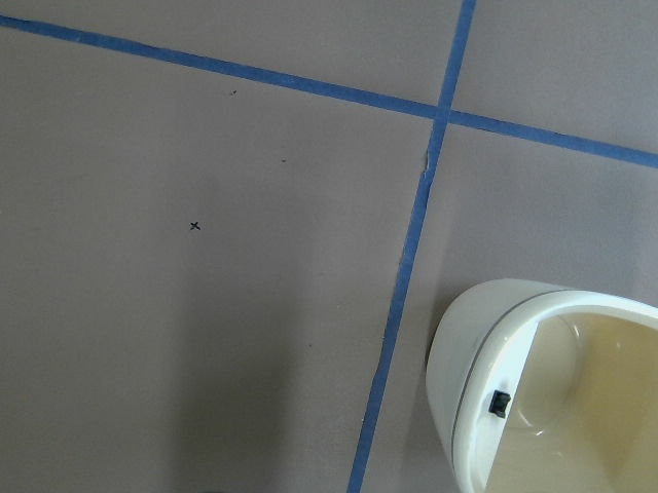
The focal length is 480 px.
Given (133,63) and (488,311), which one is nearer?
(488,311)

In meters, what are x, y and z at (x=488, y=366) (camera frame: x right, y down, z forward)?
(0.078, 0.060, 0.234)

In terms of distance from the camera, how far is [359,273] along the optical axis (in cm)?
36.6

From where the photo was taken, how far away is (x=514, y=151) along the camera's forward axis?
1.180ft

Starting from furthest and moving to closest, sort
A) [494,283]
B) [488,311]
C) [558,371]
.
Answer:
[558,371]
[494,283]
[488,311]

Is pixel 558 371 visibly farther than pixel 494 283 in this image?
Yes

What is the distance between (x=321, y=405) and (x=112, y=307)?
0.18 metres

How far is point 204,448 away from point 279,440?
0.196 ft

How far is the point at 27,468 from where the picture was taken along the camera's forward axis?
379mm

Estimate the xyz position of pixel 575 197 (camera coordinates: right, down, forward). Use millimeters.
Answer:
(185, -36, 359)

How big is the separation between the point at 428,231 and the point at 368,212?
0.05m

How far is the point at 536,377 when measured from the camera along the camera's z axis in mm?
360

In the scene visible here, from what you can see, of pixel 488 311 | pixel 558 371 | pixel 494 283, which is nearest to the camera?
pixel 488 311

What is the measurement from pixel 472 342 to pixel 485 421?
4.0 centimetres

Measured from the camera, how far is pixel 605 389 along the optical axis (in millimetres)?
335

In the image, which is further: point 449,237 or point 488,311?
point 449,237

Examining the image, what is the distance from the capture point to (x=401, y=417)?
0.37 m

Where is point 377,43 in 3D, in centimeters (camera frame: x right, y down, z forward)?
(3.6, -15.3, 36.1)

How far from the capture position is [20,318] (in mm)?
376

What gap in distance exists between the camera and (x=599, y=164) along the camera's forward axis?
1.175 ft

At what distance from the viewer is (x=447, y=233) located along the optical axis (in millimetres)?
363

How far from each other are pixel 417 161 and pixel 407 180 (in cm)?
1.6

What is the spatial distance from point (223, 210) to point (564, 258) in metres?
0.26
